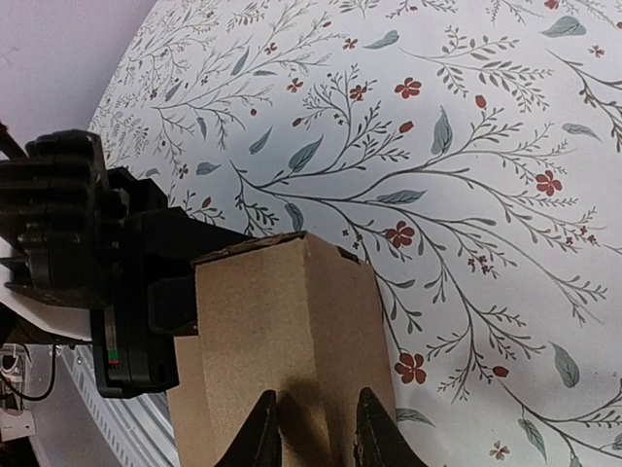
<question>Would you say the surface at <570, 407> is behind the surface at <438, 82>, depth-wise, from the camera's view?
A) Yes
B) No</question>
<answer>B) No</answer>
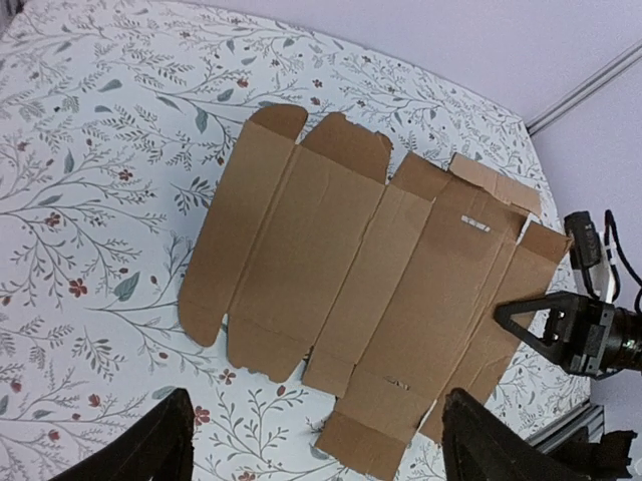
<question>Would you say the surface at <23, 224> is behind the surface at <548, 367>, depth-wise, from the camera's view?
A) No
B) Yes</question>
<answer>A) No</answer>
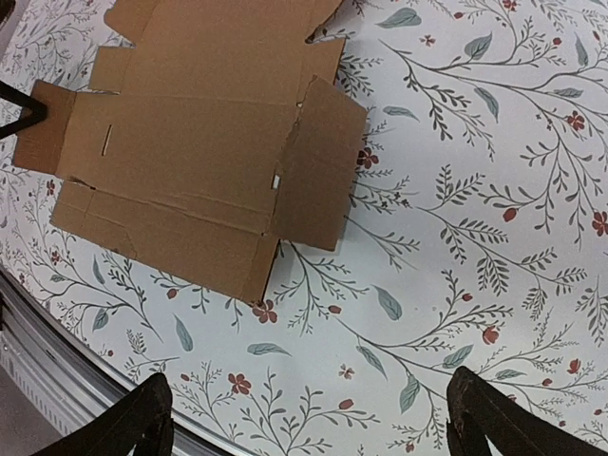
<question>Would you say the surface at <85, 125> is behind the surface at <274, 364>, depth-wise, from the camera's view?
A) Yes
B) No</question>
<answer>A) Yes</answer>
